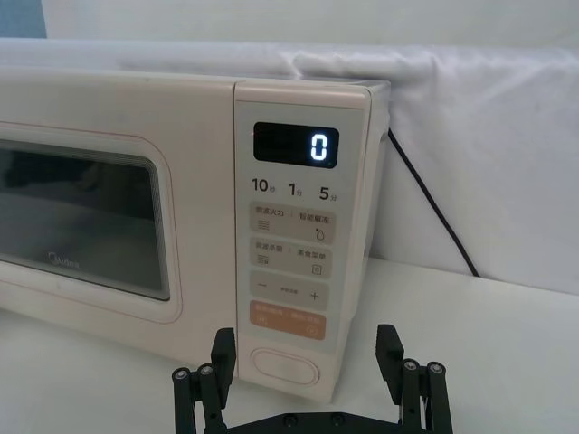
Input: distance from camera to the wide cream pill-shaped button, in m? Leave out the unit.
Output: 0.284
Input: How long is the wide cream pill-shaped button at its longest point, in m? Leave out the unit.
Output: 0.056
